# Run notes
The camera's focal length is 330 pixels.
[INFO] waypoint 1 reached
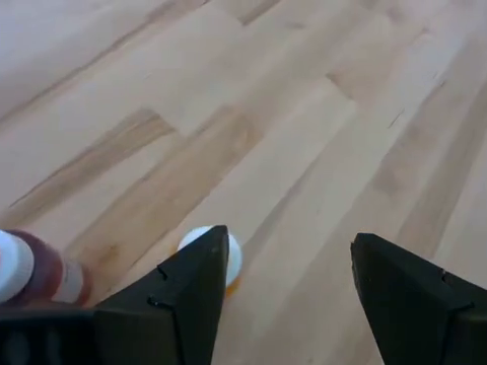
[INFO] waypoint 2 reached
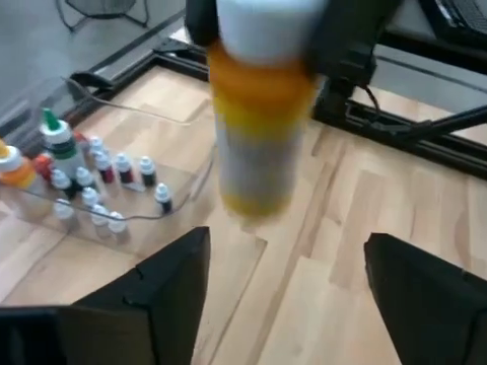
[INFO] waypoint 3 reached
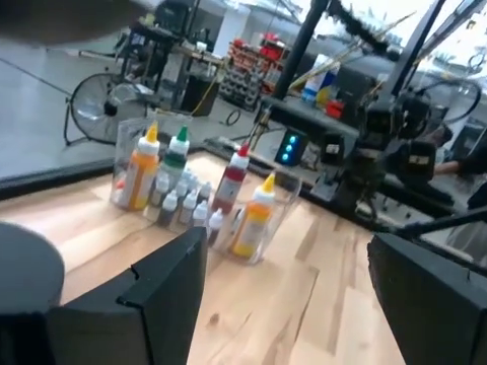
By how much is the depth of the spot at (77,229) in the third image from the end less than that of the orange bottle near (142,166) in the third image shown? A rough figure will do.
8 inches
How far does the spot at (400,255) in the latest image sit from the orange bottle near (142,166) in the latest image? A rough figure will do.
15 inches
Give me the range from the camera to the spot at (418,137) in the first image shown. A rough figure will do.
12 inches
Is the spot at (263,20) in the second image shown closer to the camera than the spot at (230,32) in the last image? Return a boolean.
true
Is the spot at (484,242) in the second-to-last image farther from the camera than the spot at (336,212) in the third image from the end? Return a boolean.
true
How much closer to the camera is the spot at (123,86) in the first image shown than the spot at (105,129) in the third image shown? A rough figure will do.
95 inches
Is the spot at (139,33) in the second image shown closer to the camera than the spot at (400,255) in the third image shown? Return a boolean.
false
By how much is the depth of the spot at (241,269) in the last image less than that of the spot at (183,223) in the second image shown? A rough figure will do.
4 inches
